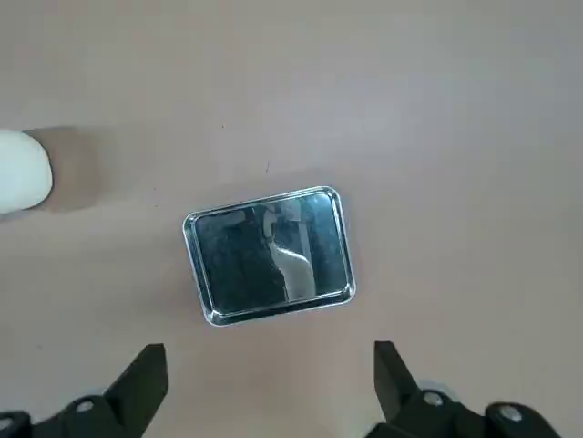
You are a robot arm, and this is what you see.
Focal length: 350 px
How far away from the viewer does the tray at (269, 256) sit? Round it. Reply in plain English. The tray at (269, 256) has a depth from the camera of 24 in.
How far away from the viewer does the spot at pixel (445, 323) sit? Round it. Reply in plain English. The spot at pixel (445, 323) has a depth from the camera of 25 in.
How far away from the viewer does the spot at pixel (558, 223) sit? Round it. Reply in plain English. The spot at pixel (558, 223) has a depth from the camera of 24 in.
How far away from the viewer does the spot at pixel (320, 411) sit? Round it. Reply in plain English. The spot at pixel (320, 411) has a depth from the camera of 26 in.
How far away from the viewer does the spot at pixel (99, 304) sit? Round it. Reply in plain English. The spot at pixel (99, 304) has a depth from the camera of 25 in.
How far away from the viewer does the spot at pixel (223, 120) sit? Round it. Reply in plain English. The spot at pixel (223, 120) has a depth from the camera of 23 in.
